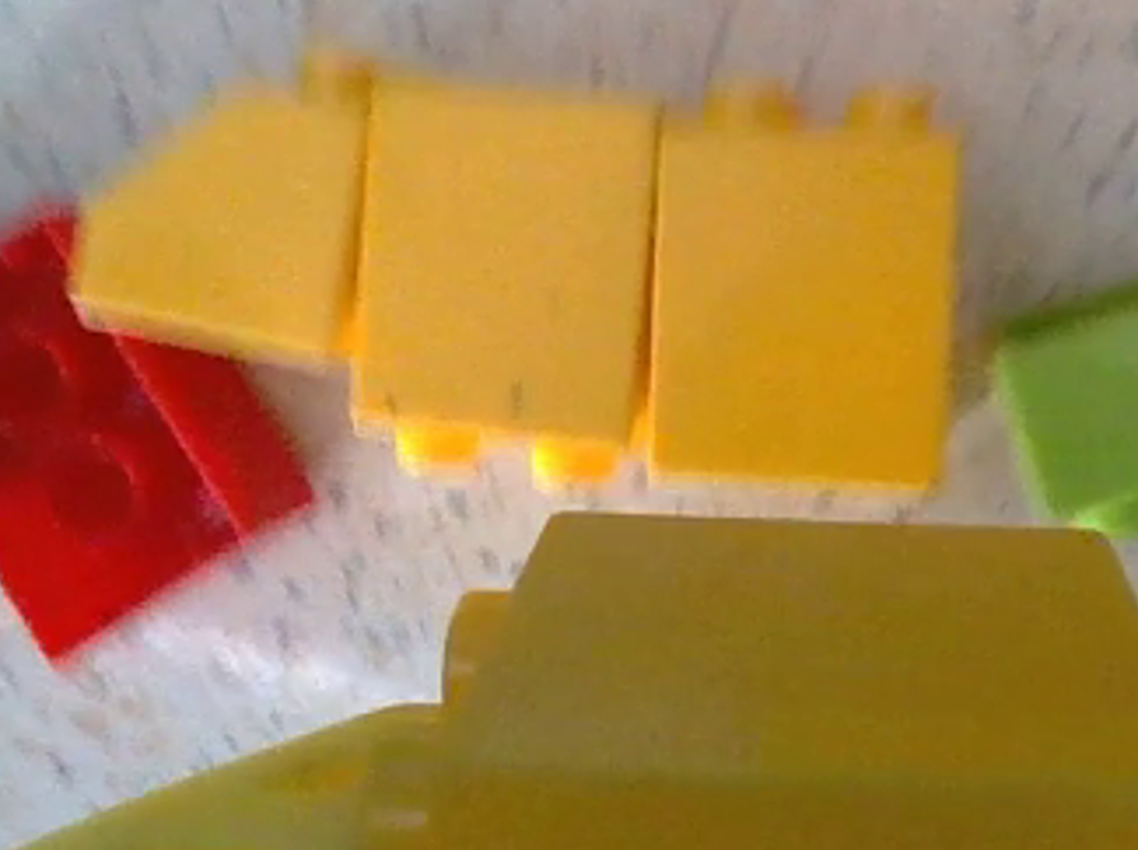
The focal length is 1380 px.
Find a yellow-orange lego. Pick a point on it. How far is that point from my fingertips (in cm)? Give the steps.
Where the fingertips would meet: pixel (785, 788), depth ~ 9.3 cm
Yellow-orange lego: pixel (803, 250), depth ~ 14.4 cm
Ahead = object depth - fingertip depth = 14.4 - 9.3 = 5.1 cm
Right of the fingertips ~ 0.3 cm
Down from the fingertips ~ -3.8 cm
Total distance = sqrt(ahead**2 + right**2 + down**2) = sqrt(5.1**2 + 0.3**2 + (-3.8)**2) = 6.4 cm
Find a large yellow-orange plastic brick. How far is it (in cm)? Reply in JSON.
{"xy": [765, 764], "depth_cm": 6.6}
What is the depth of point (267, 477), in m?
0.171
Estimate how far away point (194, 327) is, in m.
0.152
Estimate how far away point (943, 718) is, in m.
0.070
